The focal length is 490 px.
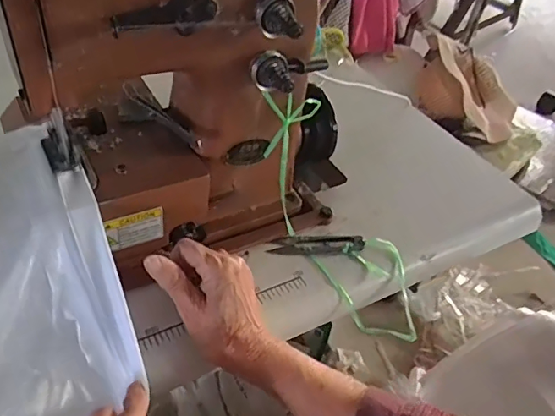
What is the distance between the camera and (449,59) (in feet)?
3.794

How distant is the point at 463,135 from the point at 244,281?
995 millimetres

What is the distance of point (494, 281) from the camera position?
1.532 m

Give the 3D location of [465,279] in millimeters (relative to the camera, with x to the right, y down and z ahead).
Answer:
(550, 210, 1487)

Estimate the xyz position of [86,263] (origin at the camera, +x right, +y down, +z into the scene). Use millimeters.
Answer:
(-151, 44, 382)

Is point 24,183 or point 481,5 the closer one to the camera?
point 24,183

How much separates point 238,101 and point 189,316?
194 mm

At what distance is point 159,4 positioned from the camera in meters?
0.345

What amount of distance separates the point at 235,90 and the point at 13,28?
183 mm

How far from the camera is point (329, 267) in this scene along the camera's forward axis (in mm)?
515

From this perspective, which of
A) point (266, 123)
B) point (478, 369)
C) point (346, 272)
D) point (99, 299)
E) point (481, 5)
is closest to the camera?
point (99, 299)

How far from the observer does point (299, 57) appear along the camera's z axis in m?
0.435

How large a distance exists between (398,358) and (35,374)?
1.095 metres

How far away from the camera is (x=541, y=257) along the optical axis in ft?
5.378

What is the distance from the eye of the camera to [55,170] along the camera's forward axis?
0.415m

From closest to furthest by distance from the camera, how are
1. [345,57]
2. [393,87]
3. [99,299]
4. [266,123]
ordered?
[99,299] < [266,123] < [345,57] < [393,87]

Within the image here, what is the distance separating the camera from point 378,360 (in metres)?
1.245

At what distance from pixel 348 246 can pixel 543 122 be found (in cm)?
203.9

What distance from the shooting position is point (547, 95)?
2.274 meters

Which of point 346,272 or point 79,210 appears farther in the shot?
point 346,272

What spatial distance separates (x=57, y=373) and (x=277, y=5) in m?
0.325

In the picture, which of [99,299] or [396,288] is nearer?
[99,299]

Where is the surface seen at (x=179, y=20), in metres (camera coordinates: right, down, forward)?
(-0.071, -0.136, 0.352)
